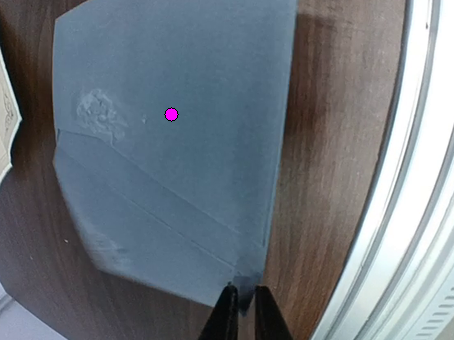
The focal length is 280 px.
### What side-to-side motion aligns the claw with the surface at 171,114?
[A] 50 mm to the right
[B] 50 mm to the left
B

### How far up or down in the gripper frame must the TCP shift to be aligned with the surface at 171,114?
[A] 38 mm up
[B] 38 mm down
A

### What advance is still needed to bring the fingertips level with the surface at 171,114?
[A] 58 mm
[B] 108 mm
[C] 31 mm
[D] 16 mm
B

